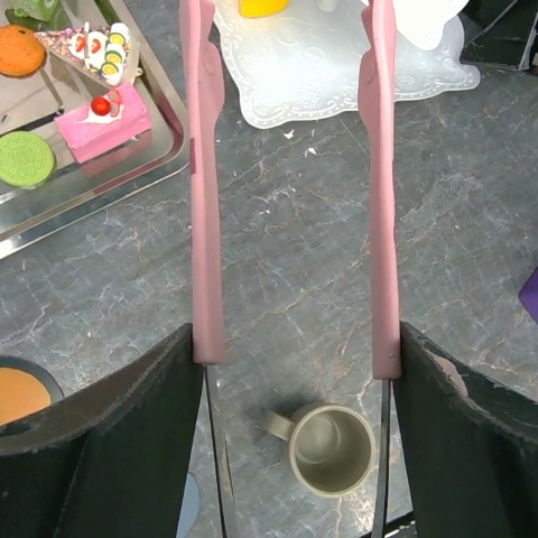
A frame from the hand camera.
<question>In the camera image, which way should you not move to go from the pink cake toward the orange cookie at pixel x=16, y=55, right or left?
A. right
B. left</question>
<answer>A. right</answer>
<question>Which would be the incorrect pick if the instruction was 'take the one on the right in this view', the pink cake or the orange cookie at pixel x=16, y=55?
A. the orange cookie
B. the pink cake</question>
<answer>A. the orange cookie</answer>
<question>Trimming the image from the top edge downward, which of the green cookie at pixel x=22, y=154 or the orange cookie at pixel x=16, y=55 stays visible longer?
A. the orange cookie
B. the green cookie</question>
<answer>B. the green cookie</answer>
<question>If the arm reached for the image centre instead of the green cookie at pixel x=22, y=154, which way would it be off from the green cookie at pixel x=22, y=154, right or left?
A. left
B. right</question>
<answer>B. right</answer>
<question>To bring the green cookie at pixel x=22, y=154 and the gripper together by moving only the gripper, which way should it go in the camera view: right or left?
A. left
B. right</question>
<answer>A. left</answer>
